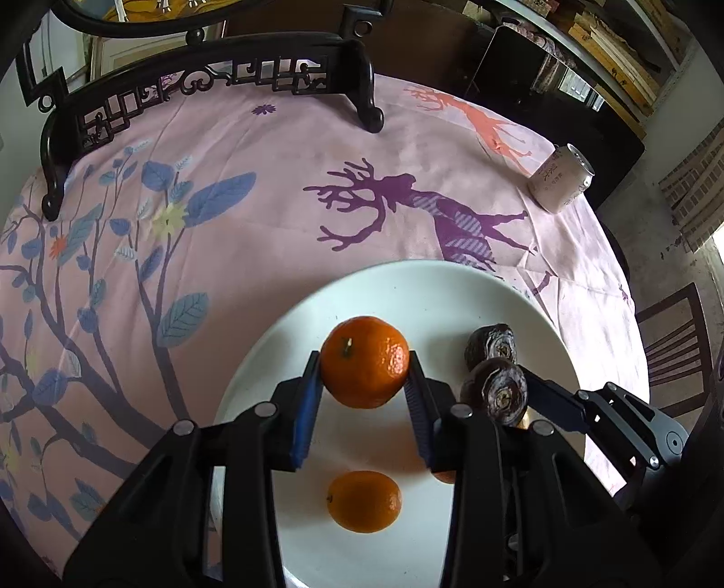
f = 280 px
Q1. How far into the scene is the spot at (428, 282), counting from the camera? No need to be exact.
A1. 166 millimeters

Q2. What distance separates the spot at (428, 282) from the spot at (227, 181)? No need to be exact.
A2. 171 millimeters

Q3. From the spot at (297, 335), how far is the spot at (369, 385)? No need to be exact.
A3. 50 millimeters

